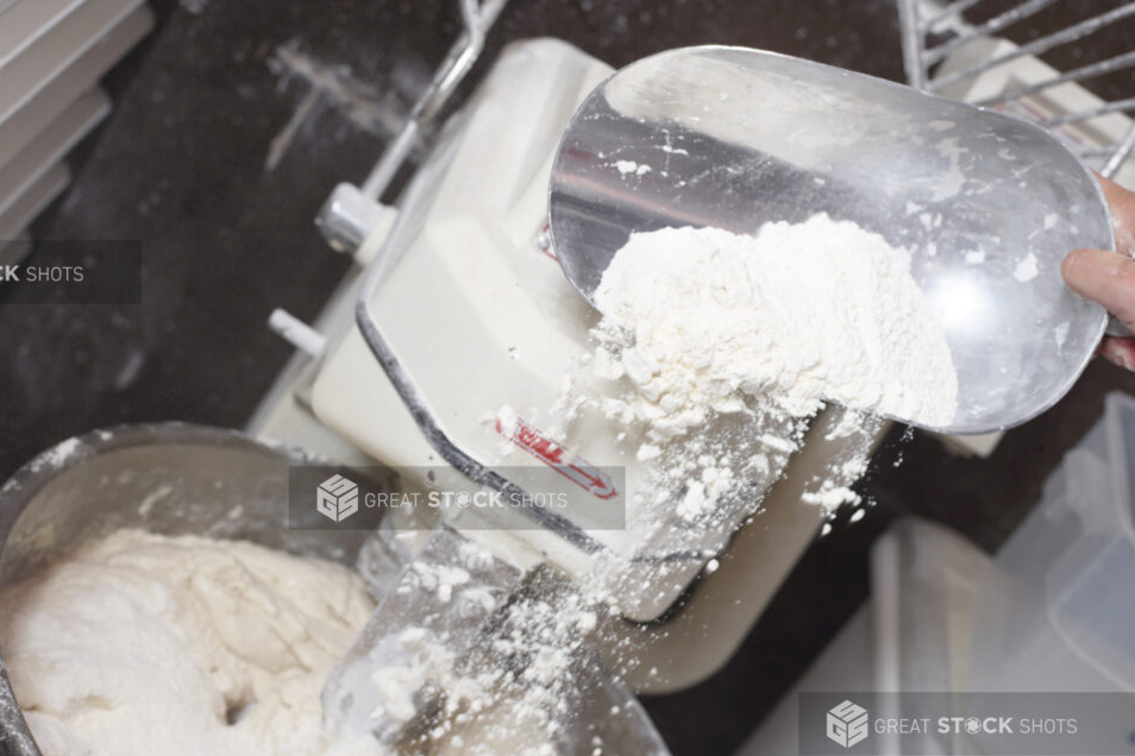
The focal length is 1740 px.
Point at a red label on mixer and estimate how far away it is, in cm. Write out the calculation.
Location: (559, 459)
Edges: (496, 420), (615, 495)
Span in pixels = sqrt((615 - 496)**2 + (495 - 420)**2) = 141 px
Physical span ~ 6.5 cm
Distance from the camera = focal length * physical span / span in pixels = 1740 * 6.5 / 141 = 80.2 cm
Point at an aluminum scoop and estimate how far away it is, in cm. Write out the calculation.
Location: (864, 177)
Edges: (581, 105), (1108, 316)
Span in pixels = sqrt((1108 - 581)**2 + (316 - 105)**2) = 568 px
Physical span ~ 26.2 cm
Distance from the camera = focal length * physical span / span in pixels = 1740 * 26.2 / 568 = 80.3 cm
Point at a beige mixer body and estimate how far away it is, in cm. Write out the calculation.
Location: (510, 378)
Edges: (403, 199), (713, 671)
Span in pixels = sqrt((713 - 403)**2 + (671 - 199)**2) = 565 px
Physical span ~ 26.9 cm
Distance from the camera = focal length * physical span / span in pixels = 1740 * 26.9 / 565 = 82.8 cm
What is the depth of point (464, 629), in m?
0.88
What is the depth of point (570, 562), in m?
0.83
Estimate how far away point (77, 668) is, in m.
0.85
